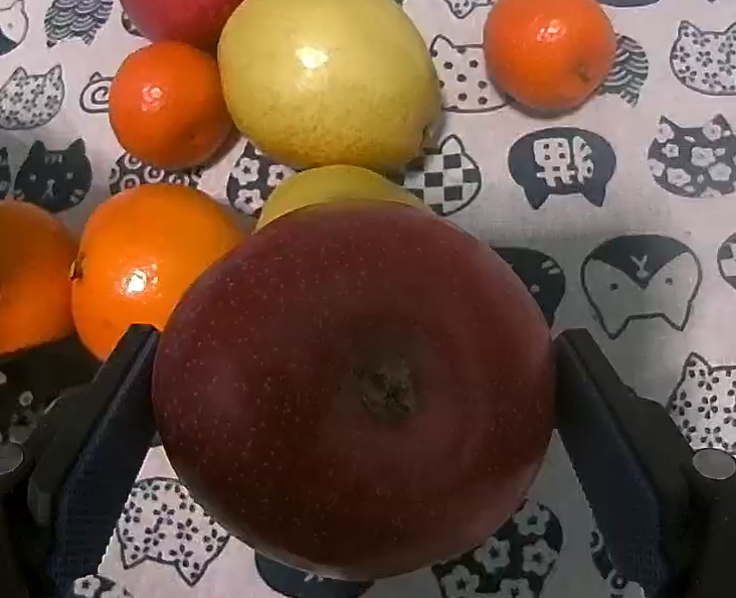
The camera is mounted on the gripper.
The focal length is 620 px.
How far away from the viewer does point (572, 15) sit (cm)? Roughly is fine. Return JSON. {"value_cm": 18}
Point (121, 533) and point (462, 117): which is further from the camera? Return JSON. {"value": "point (462, 117)"}
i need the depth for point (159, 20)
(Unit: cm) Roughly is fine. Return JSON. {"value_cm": 21}
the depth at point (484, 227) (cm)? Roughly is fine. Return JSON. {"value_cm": 21}
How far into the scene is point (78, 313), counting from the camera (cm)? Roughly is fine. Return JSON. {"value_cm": 17}
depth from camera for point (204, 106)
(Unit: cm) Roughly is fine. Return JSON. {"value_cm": 20}
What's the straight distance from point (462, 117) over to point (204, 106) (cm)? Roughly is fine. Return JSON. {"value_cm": 10}
